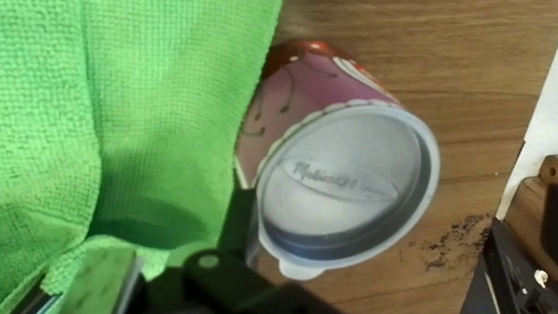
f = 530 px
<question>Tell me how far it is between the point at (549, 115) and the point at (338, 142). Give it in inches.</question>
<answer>53.2</answer>
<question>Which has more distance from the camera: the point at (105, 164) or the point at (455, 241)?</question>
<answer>point at (455, 241)</answer>
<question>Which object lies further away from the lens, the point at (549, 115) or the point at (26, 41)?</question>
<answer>point at (549, 115)</answer>
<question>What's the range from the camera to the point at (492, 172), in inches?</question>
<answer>10.5</answer>
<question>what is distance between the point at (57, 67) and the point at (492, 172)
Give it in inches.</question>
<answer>8.2</answer>
